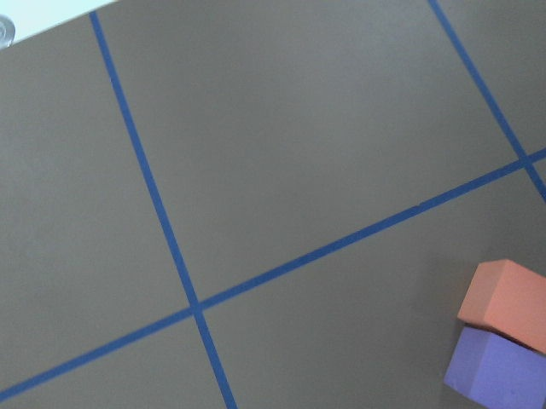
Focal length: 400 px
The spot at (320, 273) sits 0.431m from the camera.
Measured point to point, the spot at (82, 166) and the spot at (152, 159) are 0.084m apart.
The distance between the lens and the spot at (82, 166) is 0.468m.
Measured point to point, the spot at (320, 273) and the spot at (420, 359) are 0.134m apart.
